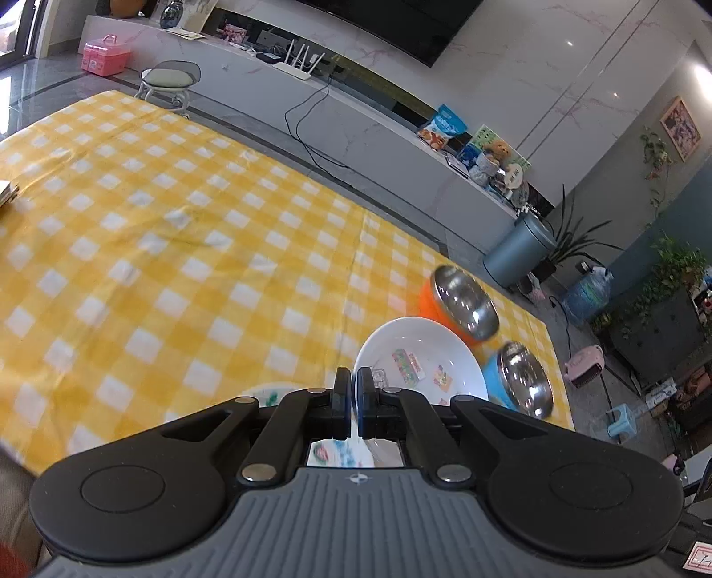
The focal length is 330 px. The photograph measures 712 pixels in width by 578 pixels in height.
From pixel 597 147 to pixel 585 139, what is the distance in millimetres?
108

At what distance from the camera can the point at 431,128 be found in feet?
5.215

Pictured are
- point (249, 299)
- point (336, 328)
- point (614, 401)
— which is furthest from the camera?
point (614, 401)

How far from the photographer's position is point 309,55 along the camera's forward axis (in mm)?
1393

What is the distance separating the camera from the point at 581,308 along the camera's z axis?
2.004 meters

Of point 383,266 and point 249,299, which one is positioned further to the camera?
point 383,266

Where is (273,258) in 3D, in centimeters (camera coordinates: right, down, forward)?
(-10.1, -4.7, 39.1)

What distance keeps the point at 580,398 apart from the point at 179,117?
6.705 ft

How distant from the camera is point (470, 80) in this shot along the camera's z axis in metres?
1.400

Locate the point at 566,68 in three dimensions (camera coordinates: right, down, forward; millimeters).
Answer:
(1142, -1248, 1210)

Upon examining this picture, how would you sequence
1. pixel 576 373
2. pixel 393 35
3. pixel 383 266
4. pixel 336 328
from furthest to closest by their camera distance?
pixel 576 373, pixel 393 35, pixel 383 266, pixel 336 328

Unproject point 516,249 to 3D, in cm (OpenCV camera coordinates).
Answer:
(83.0, -24.9, 158.3)

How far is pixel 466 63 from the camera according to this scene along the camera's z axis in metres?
1.342

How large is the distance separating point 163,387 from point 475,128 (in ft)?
6.129

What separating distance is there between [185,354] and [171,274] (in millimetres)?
92

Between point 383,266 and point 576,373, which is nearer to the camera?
point 383,266

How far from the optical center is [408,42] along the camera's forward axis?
4.139 ft

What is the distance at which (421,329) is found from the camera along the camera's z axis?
19.3 cm

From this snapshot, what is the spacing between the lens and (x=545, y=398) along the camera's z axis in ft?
1.317

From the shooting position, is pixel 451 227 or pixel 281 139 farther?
pixel 451 227

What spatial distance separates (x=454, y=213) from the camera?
1701 millimetres

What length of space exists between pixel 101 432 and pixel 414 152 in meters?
1.637

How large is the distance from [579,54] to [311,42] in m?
1.473
